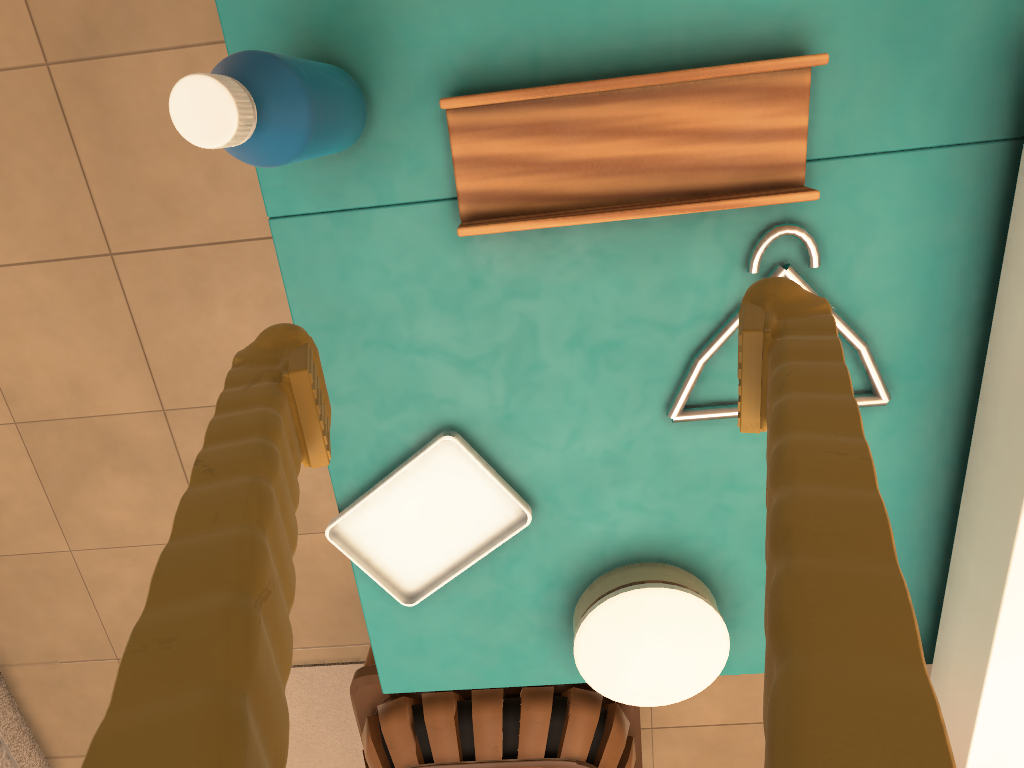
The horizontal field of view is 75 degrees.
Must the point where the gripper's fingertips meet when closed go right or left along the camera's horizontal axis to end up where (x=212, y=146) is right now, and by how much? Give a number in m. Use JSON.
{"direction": "left", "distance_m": 0.125}

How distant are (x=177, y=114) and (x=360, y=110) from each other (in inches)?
6.07

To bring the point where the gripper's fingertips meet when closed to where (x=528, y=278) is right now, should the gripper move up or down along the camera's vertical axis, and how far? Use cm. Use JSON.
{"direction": "up", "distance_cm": 6.2}

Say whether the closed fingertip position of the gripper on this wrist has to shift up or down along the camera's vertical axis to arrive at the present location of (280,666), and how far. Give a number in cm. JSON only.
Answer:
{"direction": "down", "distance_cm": 5.9}

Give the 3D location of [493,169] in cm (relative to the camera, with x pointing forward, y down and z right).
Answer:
(42.3, -13.6, -1.2)

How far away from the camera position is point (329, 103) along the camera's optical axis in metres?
0.34

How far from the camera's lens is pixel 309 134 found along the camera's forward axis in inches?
12.54

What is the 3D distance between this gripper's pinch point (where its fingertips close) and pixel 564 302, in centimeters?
23.6

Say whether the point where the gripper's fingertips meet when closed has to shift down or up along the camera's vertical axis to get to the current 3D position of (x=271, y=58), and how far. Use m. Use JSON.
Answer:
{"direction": "up", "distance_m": 0.138}

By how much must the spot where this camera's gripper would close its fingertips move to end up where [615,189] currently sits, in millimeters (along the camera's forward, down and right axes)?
(192, -114, 61)

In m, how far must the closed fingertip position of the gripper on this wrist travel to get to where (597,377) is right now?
0.26

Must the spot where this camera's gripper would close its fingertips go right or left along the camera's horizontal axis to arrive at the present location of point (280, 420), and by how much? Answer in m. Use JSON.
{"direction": "left", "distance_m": 0.066}

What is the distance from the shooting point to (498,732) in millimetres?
1090

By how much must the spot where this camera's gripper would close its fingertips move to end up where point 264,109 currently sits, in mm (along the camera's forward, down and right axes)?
(58, -110, -113)

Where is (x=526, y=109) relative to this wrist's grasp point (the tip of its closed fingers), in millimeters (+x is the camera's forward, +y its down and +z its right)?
(175, -158, 4)

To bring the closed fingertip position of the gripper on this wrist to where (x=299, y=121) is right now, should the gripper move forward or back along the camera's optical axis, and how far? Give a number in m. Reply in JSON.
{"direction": "forward", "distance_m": 0.076}

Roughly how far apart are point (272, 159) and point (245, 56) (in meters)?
0.04

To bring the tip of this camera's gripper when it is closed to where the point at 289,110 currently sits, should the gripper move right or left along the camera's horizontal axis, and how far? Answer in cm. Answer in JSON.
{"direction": "left", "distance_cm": 10.6}

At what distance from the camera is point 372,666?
3.929 feet

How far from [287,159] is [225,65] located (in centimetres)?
4.6
